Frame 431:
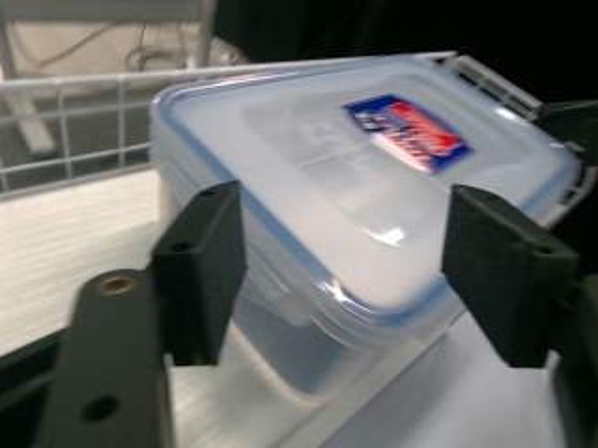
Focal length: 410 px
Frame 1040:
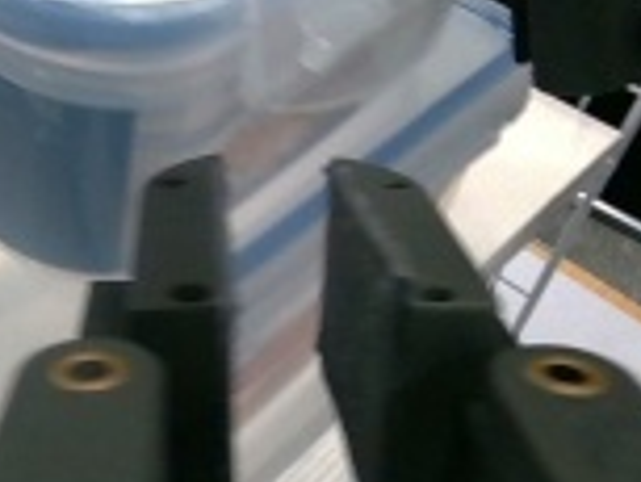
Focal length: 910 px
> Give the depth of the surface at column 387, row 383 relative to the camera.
~8.6 cm
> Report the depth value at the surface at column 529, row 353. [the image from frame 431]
~8.3 cm
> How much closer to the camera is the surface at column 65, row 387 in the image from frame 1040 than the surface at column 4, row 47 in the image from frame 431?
134.4 cm
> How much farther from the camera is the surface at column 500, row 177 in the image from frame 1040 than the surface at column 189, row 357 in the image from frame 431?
21.0 cm
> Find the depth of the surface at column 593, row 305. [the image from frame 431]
~6.7 cm
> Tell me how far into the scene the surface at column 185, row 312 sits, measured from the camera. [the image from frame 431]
~8.2 cm
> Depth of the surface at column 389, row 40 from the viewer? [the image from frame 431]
~145.6 cm
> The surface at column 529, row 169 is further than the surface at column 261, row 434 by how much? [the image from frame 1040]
~10.6 cm
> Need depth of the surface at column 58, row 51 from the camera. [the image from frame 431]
~179.8 cm
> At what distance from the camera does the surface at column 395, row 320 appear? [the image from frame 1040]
~8.6 cm
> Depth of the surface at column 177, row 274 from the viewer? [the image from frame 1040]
~8.5 cm
